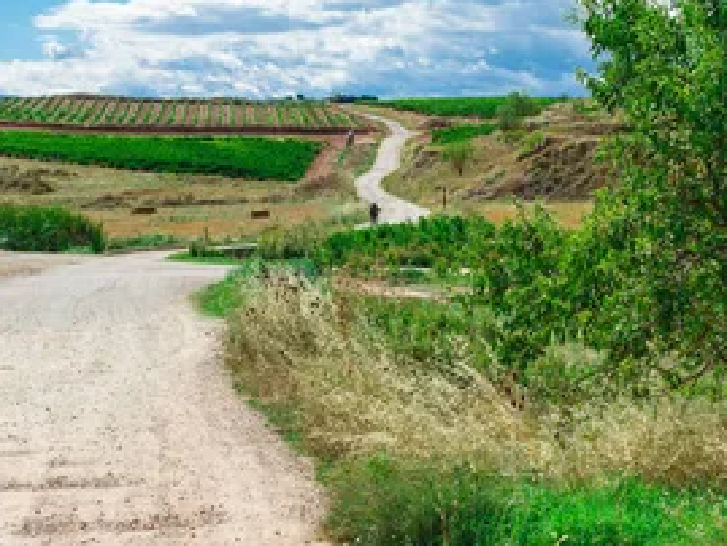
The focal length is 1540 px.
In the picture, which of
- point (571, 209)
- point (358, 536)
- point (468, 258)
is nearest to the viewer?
point (358, 536)

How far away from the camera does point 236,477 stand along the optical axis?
1204 cm

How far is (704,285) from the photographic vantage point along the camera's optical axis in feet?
34.5

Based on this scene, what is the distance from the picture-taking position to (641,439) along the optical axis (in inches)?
425

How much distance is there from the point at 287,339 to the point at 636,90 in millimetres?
7370

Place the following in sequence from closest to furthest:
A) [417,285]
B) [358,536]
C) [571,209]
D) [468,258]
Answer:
[358,536]
[468,258]
[417,285]
[571,209]

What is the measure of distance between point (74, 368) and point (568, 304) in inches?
360

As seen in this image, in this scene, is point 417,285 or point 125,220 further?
point 125,220

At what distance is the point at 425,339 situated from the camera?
15057 mm

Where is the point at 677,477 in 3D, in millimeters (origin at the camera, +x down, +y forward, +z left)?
(1386, 10680, -2138)

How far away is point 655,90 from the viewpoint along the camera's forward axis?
10506 mm

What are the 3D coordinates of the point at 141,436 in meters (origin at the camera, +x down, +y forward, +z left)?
(1.46, 13.97, 1.99)

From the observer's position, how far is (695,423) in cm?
1105

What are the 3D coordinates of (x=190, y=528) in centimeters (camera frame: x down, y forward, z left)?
(169, 1036, 115)

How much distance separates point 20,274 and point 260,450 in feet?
85.3

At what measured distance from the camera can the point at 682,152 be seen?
1048cm

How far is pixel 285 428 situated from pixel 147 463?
196 centimetres

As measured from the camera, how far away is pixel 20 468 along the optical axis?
40.7ft

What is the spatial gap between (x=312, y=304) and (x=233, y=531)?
23.7ft

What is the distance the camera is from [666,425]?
35.9 ft

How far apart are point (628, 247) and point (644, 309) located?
18.4 inches

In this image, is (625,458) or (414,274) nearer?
(625,458)
